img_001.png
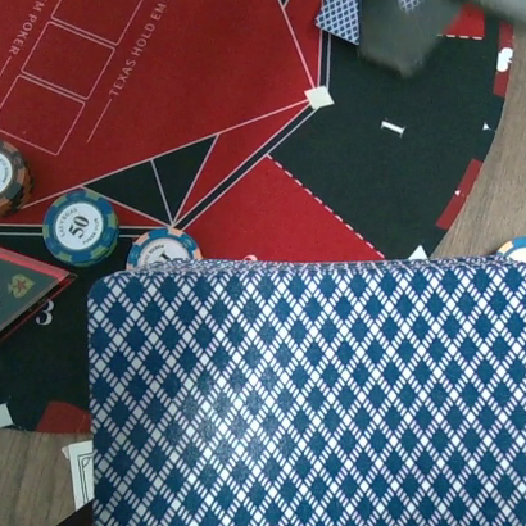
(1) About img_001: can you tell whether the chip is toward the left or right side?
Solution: Left.
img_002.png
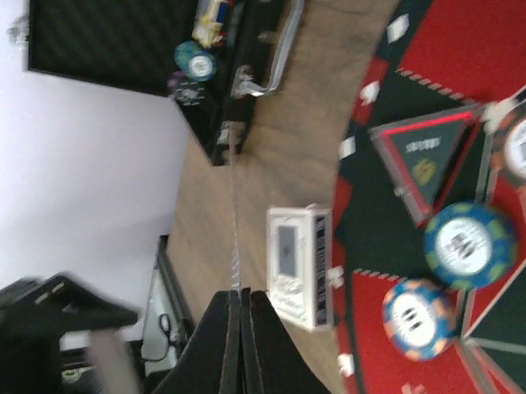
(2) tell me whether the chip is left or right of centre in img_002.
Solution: Right.
